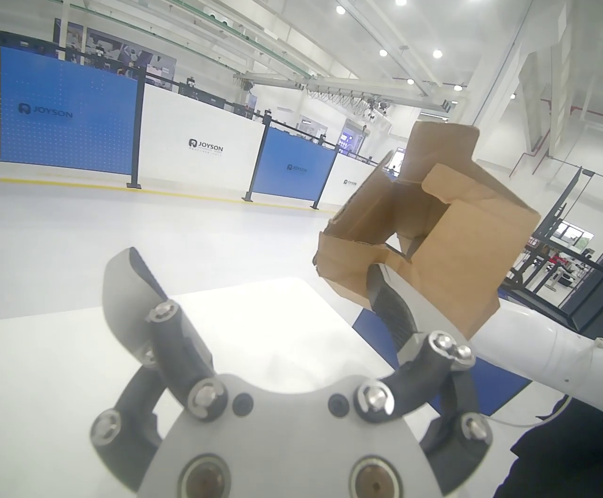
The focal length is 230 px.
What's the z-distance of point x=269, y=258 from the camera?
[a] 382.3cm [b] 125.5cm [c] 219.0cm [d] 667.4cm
c
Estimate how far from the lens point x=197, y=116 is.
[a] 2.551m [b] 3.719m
a
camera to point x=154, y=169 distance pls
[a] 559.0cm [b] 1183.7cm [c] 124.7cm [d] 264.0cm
d
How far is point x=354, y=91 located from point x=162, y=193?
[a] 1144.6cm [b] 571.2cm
b
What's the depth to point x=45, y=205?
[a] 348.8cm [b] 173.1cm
b
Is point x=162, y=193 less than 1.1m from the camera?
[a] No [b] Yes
a
